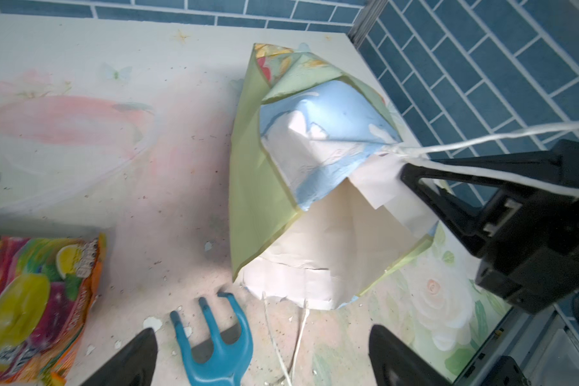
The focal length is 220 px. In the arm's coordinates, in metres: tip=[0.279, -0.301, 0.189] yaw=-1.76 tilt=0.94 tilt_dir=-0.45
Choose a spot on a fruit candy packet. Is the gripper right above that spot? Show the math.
Fruit candy packet: at (29, 280)
Going straight down, the gripper lands at: (210, 325)
Offset right in the image ≈ -0.154 m
Offset up in the image ≈ 0.036 m
Image right, in the arm's axes = (cos(yaw), sin(yaw)) = (cos(-1.76), sin(-1.76)) = (-0.188, -0.982)
Image up, in the arm's axes = (-sin(yaw), cos(yaw)) = (0.982, -0.188)
Move = offset right × image right + offset up × image up = -0.154 × (-0.188, -0.982) + 0.036 × (0.982, -0.188) = (0.064, 0.144) m
Target = tip + move = (0.279, -0.301) + (0.064, 0.144) = (0.343, -0.157) m
Length of the move = √(0.064² + 0.144²) = 0.158 m
Lined up (within 0.02 m)? 0.158 ≥ 0.02, so no
